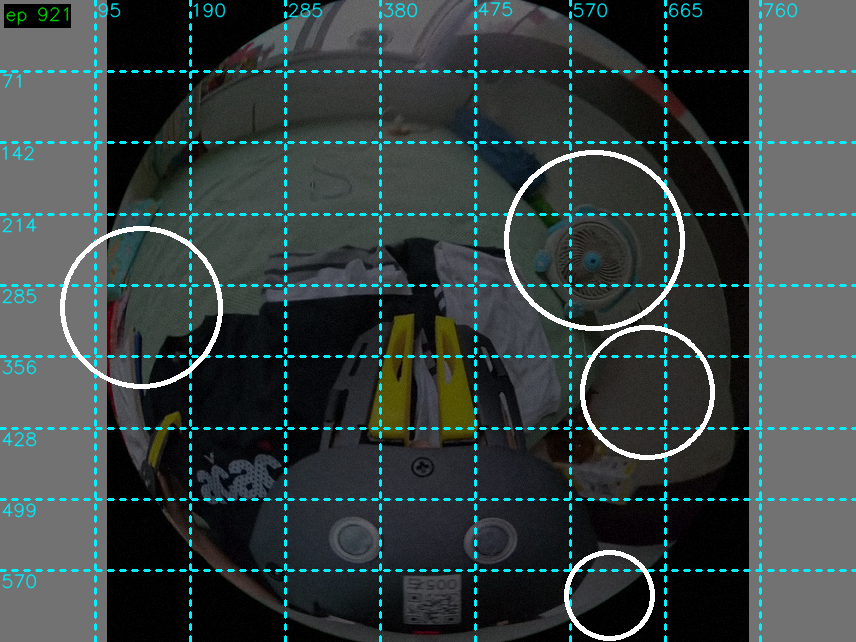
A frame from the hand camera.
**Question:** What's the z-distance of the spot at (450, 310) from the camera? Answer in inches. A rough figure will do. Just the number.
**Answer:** 10

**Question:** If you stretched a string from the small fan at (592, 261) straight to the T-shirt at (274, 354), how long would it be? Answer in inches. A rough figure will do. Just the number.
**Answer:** 26

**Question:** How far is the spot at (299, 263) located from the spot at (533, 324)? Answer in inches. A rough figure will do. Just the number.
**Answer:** 18

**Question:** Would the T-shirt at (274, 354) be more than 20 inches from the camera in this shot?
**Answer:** No

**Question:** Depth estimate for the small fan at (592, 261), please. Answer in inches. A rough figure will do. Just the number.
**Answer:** 14

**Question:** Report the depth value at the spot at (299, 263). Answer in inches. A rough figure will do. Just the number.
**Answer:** 9

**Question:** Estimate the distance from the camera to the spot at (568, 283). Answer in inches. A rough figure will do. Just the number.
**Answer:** 17

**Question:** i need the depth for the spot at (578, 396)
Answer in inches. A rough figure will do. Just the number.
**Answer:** 17

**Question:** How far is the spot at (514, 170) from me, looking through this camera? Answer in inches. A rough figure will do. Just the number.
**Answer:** 25

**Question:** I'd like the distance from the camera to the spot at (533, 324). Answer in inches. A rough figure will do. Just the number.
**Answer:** 14

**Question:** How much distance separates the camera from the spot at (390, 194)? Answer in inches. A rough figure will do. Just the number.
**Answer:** 16

